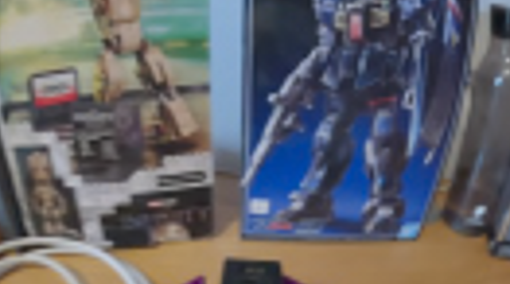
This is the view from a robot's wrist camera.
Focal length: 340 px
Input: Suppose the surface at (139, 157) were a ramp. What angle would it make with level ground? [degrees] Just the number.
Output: 90
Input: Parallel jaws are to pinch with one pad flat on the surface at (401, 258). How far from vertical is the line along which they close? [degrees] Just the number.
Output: 0
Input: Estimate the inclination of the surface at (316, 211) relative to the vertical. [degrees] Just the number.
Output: 2
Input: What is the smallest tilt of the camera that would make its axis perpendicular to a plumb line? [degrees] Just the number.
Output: 25
